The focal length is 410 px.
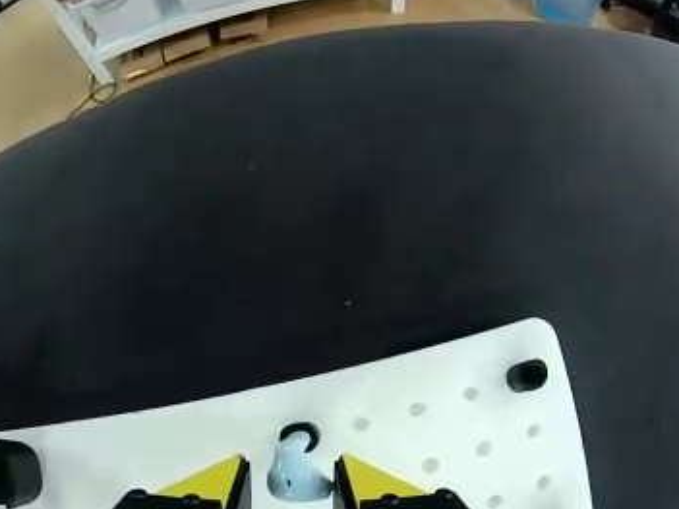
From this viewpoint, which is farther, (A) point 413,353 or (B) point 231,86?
(B) point 231,86

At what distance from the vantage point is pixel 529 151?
0.173 m

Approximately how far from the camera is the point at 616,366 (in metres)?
0.133

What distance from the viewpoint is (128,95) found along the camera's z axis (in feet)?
0.677

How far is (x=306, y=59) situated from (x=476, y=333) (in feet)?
0.530

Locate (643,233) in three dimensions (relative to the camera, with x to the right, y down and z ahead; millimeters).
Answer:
(145, -16, 156)

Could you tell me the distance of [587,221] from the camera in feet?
0.520

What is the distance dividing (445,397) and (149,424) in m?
0.106

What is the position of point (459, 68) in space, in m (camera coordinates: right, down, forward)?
(0.064, -0.100, 0.196)

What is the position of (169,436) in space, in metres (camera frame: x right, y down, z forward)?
(-0.060, 0.064, 0.126)

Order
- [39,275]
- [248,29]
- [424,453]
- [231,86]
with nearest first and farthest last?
[424,453] < [39,275] < [231,86] < [248,29]

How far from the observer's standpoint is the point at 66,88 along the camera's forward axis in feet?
4.452

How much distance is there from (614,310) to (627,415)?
0.043 m

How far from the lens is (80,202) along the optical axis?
6.95 inches

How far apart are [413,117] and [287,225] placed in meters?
0.079

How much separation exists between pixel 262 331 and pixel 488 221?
0.326 feet

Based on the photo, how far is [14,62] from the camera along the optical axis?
60.69 inches

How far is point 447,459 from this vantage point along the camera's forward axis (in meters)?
0.120

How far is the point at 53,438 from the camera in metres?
0.125

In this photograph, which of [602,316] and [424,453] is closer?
[424,453]

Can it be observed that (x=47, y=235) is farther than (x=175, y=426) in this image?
Yes

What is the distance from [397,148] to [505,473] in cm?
13.6

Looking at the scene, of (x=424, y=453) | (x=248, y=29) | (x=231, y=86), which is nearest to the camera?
(x=424, y=453)
